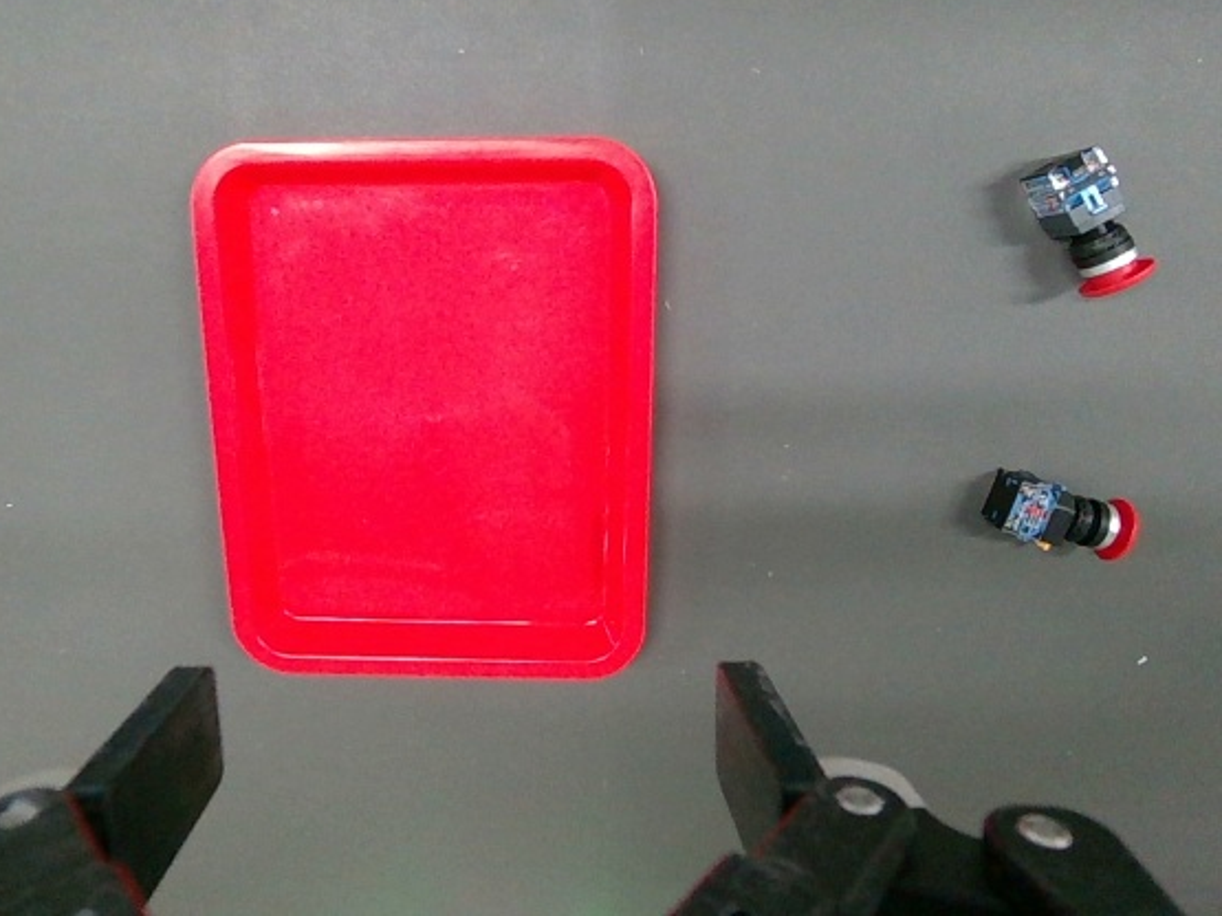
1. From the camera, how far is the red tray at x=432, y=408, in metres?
Estimated at 0.536 m.
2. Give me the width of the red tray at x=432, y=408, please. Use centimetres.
Close to 27.0 cm.
